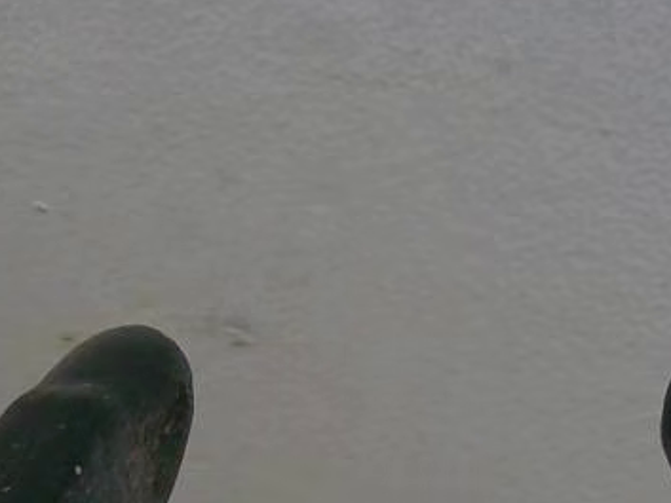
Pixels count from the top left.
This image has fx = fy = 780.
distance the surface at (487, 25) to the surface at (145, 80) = 11.1 cm.
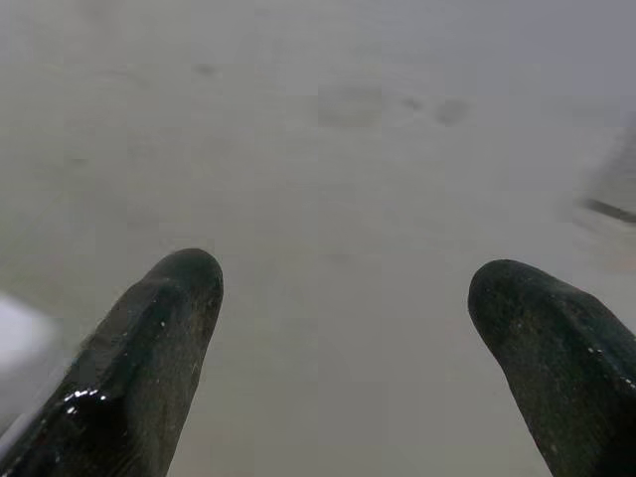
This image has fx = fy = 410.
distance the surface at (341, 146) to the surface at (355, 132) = 2.0 cm.
